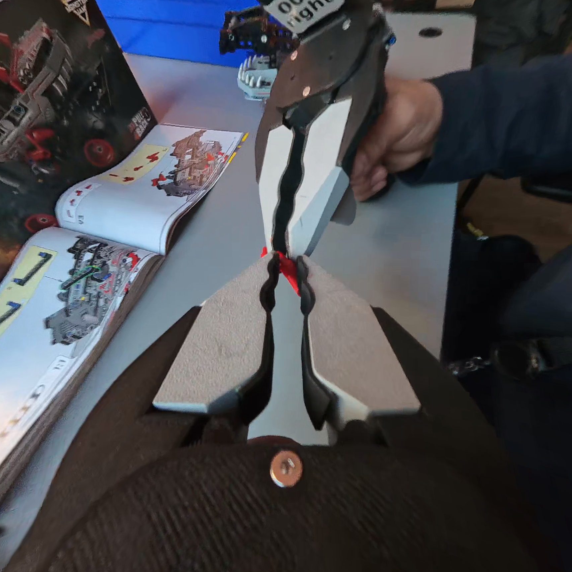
In the actual world, the point at (461,99) is how far from the grey table at (378,238)? I need it in millimeters.
I'd say 120 millimeters.

Next, the distance between the open instruction booklet at (125,231) and the blue bin at (163,13). I need it in millimeters.
About 375 millimeters apart.

Depth estimate for the partly built model at (256,41), please. I need it in millimeters.
Looks like 266 millimeters.

I need to know: is the open instruction booklet at (125,231) nearer the camera than the blue bin at (163,13) is? Reply YES or NO.
YES

Depth estimate for the grey table at (378,238), please. I need it in millimeters.
Roughly 235 millimeters.

From where this photo was taken, how far away is the point at (365,414)? I need it in millimeters.
63 millimeters from the camera.

